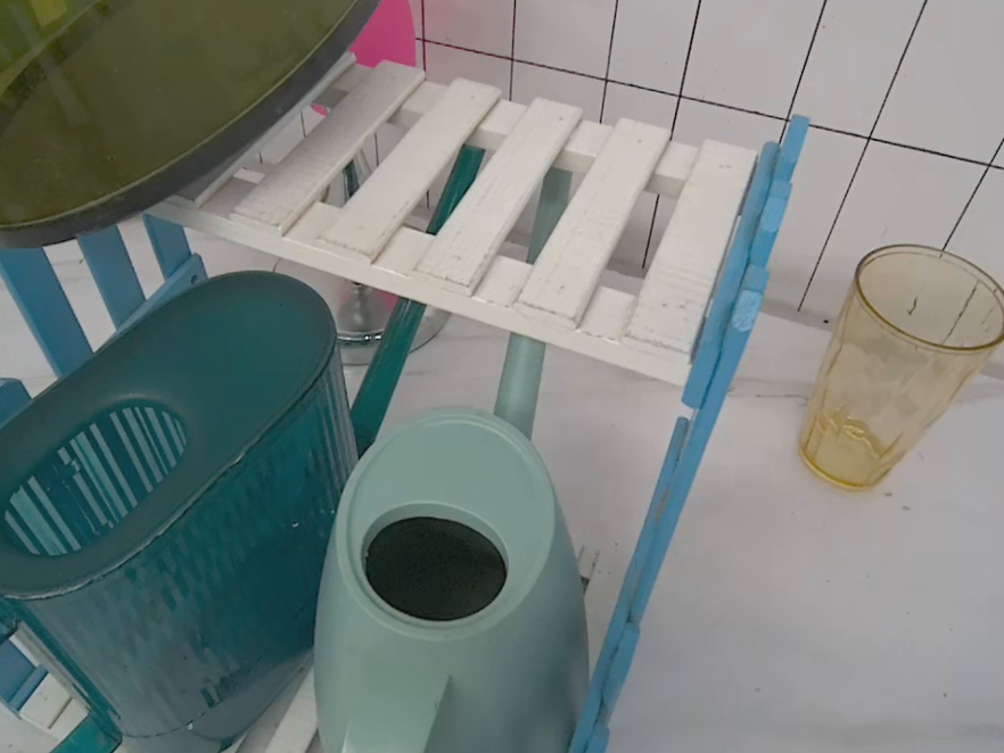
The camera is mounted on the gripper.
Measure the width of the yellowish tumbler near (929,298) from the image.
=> Approx. 8 centimetres
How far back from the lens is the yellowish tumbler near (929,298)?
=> Approx. 47 centimetres
